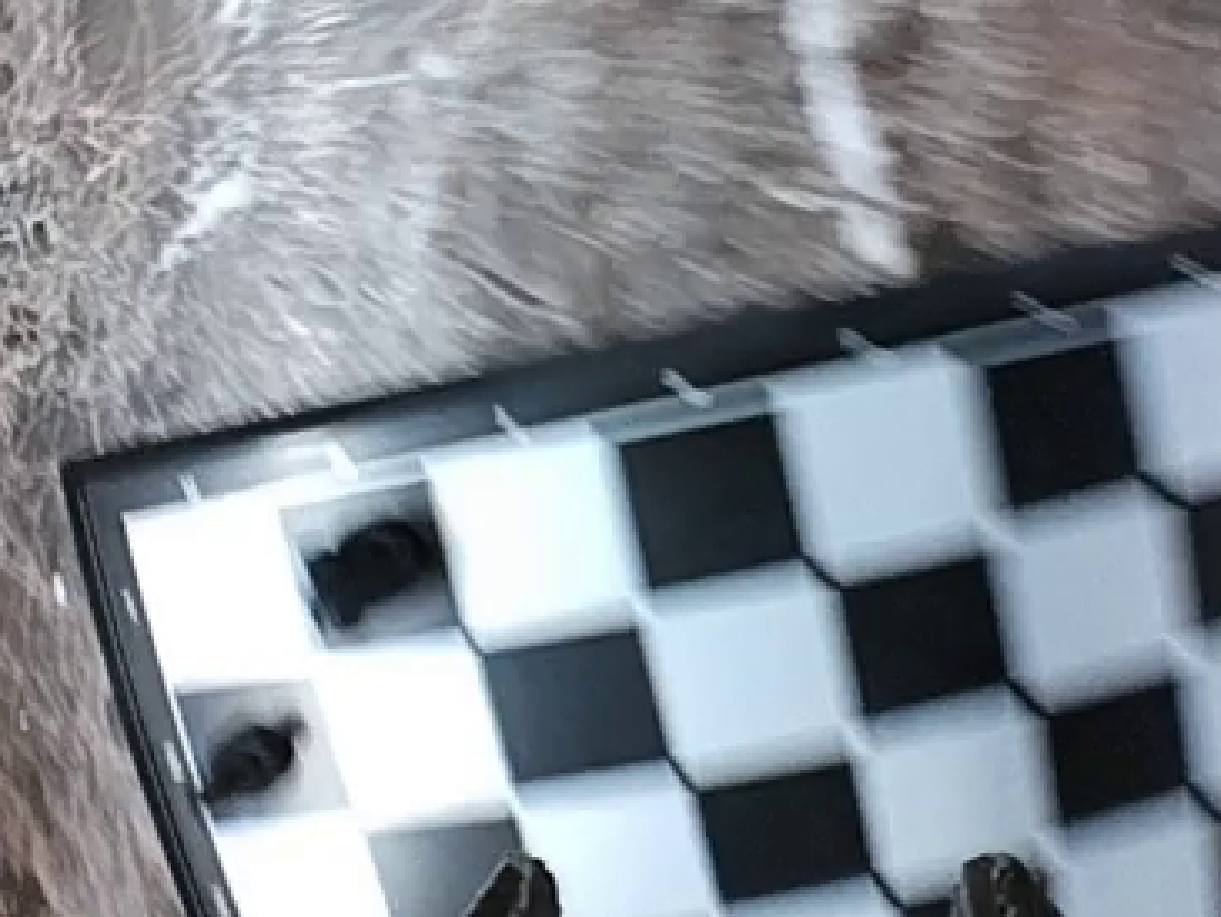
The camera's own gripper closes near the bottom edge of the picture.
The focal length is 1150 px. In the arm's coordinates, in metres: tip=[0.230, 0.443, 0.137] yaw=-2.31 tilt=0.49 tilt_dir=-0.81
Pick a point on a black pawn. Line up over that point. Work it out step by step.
Black pawn: at (379, 560)
Spot straight below the gripper: (740, 653)
Gap right in the picture ≈ -0.064 m
Gap up in the picture ≈ 0.015 m
Picture right, in the arm's axes = (cos(yaw), sin(yaw)) = (cos(-2.31), sin(-2.31)) = (-0.674, -0.739)
Picture up, in the arm's axes = (-sin(yaw), cos(yaw)) = (0.739, -0.674)
Move = gap right × picture right + gap up × picture up = -0.064 × (-0.674, -0.739) + 0.015 × (0.739, -0.674) = (0.054, 0.037) m
Target = tip + move = (0.230, 0.443) + (0.054, 0.037) = (0.284, 0.480) m
Length of the move = √(0.054² + 0.037²) = 0.065 m
Already lined up (within 0.02 m)? 0.065 ≥ 0.02, so no
